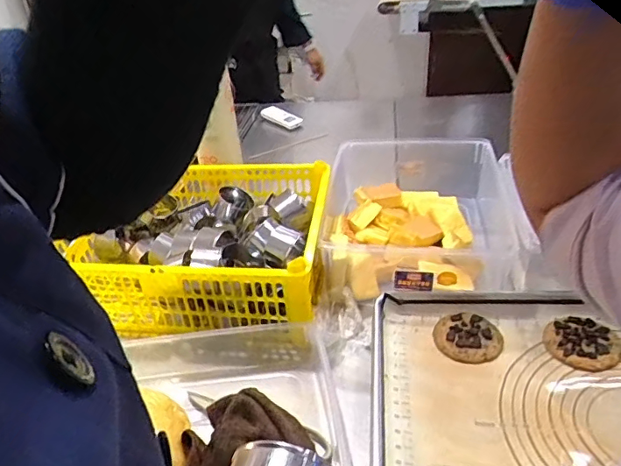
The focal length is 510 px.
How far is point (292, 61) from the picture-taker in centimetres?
268.5

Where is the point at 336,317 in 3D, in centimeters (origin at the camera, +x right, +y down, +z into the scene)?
(3.9, 12.8, 78.4)

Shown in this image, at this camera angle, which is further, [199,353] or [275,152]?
[275,152]

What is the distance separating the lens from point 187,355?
760 millimetres

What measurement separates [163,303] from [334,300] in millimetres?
264

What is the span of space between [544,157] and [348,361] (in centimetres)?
49.3

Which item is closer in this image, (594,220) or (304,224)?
(594,220)

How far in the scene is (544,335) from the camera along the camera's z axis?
72.9cm

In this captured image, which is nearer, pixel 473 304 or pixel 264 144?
pixel 473 304

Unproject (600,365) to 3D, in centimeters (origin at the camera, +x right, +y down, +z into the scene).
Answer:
(36.5, 16.8, 68.0)

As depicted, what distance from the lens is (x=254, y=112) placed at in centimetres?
145.8

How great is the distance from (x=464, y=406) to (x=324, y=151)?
928 mm

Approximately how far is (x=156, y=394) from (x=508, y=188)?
30.02 inches

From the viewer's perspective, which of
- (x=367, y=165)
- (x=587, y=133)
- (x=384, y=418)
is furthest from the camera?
(x=367, y=165)

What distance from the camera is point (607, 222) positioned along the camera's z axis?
308 millimetres

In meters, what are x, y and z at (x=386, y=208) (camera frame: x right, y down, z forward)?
(0.147, -0.047, 1.016)

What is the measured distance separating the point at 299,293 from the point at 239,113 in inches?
36.19

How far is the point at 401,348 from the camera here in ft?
2.365

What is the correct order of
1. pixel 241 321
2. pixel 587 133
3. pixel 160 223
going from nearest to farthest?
pixel 587 133 → pixel 241 321 → pixel 160 223

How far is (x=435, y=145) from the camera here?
1.070 meters

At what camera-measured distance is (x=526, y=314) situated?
29.91 inches

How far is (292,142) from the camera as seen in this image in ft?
4.758

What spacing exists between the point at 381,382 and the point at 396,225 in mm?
332
